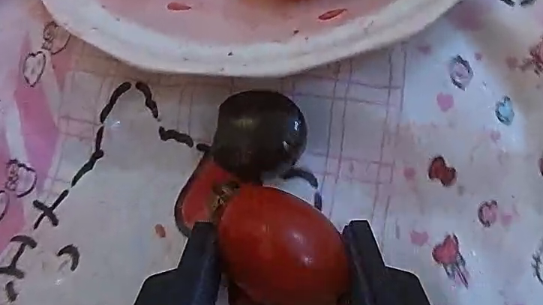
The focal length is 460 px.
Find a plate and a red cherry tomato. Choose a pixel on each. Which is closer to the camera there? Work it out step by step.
Plate: pixel (193, 13), depth ≈ 15.4 cm
Red cherry tomato: pixel (281, 250), depth ≈ 10.4 cm
Compare the depths: 10.4 < 15.4
Closer to the camera: red cherry tomato
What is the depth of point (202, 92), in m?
0.15
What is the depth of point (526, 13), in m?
0.12
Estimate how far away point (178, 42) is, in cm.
13.7
